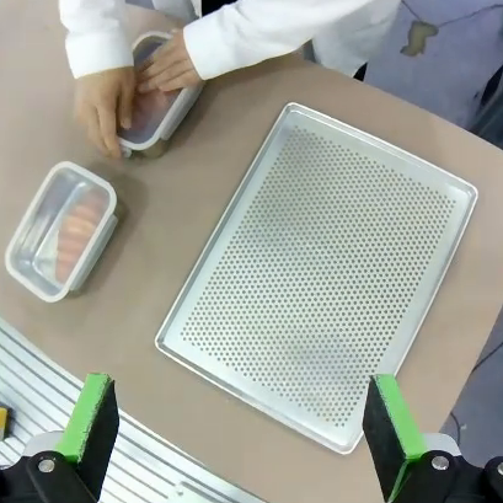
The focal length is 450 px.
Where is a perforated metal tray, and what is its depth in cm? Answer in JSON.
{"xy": [306, 298], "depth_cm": 59.0}
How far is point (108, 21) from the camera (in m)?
0.537
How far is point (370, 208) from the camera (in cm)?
59.5
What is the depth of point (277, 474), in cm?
55.6
